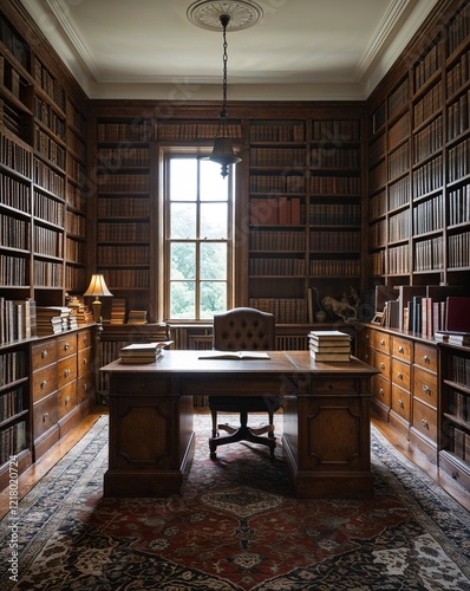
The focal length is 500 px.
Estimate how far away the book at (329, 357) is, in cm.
321.7
